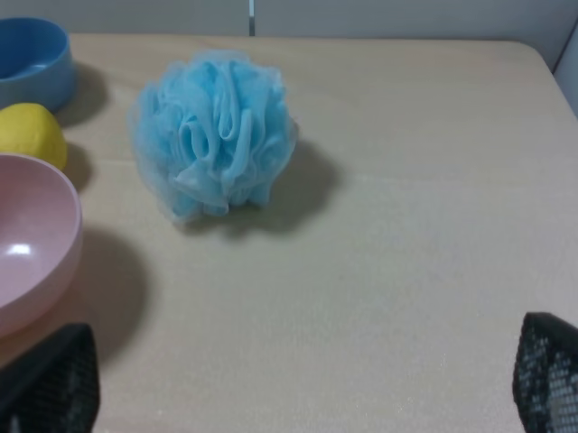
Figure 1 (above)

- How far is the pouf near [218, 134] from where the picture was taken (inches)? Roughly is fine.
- Approx. 17in.
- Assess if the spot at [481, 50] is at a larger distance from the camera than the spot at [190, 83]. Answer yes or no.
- Yes.
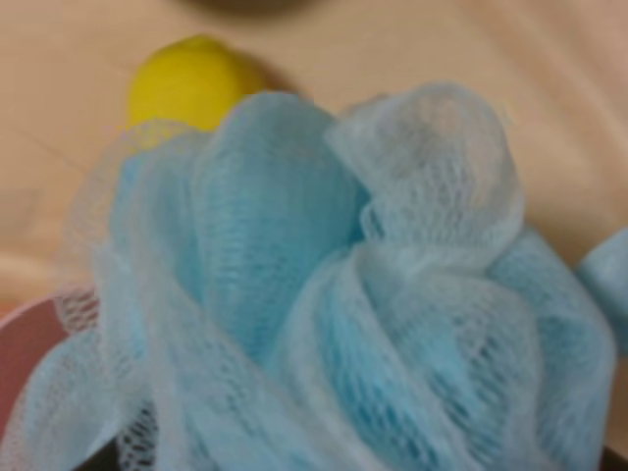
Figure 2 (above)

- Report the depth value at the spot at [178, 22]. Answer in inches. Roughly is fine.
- Approx. 11in.
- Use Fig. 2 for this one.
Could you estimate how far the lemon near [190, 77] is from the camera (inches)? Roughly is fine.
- Approx. 9in.
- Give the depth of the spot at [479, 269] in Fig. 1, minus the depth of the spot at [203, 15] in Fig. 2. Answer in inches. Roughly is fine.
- 7in.
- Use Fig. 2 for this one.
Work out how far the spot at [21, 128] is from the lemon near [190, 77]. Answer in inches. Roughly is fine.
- Approx. 5in.
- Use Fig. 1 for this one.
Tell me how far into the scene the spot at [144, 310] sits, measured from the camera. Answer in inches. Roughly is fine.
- Approx. 17in.
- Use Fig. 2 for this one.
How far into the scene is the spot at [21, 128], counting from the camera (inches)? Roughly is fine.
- Approx. 12in.
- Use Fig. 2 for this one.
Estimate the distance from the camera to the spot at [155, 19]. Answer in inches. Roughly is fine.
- Approx. 11in.
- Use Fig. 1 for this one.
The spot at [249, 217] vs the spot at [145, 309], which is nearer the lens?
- The spot at [145, 309].
